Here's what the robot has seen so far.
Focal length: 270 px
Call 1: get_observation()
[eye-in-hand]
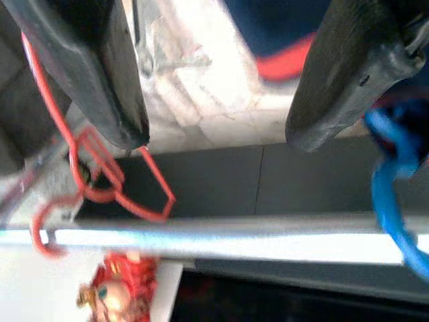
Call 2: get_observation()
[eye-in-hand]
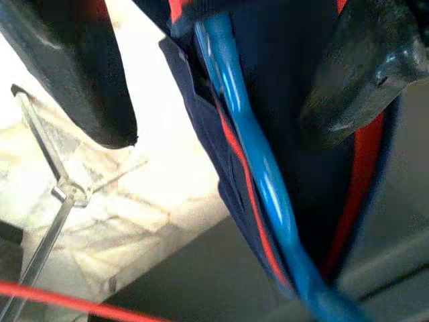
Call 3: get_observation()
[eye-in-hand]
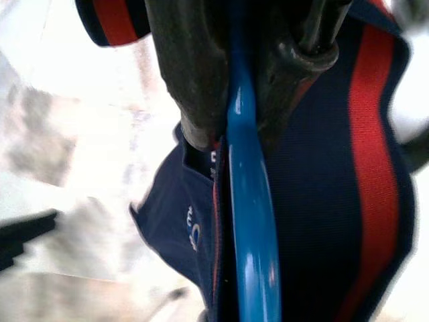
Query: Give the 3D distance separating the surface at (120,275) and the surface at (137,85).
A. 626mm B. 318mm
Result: A
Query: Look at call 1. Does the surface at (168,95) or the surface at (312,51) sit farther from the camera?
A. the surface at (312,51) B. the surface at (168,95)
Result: B
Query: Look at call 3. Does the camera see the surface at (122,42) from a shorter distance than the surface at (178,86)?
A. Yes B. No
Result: B
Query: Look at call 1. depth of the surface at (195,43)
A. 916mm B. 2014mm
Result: A
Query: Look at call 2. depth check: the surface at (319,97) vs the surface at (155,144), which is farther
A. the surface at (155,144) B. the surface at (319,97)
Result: A
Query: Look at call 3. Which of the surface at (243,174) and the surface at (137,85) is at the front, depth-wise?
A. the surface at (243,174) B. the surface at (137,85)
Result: A
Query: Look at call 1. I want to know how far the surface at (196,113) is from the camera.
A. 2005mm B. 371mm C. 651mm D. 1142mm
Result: D
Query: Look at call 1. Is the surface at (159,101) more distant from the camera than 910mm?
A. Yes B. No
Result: A
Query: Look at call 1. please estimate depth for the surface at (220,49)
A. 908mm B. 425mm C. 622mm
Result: A
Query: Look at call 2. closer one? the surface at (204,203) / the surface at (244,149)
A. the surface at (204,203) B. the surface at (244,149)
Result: B
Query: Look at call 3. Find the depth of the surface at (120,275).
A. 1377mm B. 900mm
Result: B
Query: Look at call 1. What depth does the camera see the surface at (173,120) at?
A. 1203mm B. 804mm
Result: A
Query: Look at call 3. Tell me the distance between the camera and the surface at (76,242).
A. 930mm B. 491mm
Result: A
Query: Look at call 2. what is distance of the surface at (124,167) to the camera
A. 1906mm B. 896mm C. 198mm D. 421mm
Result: B
